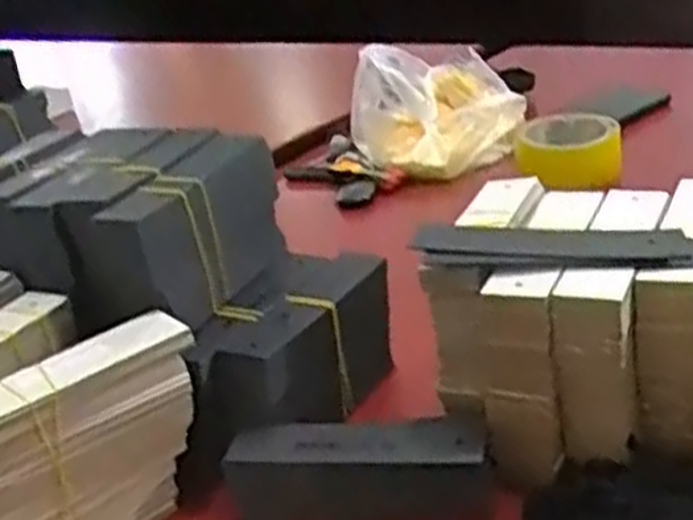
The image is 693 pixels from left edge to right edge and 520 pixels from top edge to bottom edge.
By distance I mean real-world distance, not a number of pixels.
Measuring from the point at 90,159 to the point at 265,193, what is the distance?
0.125 metres

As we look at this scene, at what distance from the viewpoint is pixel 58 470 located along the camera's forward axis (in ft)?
1.489

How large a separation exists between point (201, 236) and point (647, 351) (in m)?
0.243

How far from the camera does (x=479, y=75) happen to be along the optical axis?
1030mm

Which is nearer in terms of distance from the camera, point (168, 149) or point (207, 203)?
point (207, 203)

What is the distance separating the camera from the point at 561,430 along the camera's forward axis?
1.557ft

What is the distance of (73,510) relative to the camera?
0.461 meters

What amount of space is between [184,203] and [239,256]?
6.2cm

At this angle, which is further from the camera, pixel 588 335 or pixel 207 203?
pixel 207 203

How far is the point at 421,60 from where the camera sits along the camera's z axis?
39.90 inches

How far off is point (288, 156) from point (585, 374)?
639 millimetres

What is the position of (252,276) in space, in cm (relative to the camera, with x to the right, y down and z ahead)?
(-5.6, 1.0, 58.0)

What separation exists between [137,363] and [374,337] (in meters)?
0.166

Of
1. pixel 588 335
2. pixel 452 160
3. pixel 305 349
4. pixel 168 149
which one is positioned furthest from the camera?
pixel 452 160

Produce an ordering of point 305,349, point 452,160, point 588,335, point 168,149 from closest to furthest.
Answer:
point 588,335
point 305,349
point 168,149
point 452,160

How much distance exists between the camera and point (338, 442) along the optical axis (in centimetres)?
48.1

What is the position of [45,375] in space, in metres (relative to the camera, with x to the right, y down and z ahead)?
(-0.141, 0.054, 0.454)

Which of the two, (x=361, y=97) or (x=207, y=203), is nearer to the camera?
(x=207, y=203)

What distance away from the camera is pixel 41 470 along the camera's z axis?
448 millimetres

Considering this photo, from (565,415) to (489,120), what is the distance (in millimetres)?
527

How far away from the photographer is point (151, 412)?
1.580 feet

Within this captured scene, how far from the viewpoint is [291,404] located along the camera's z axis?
523mm

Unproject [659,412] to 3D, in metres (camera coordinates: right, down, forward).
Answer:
(0.157, 0.077, 0.481)
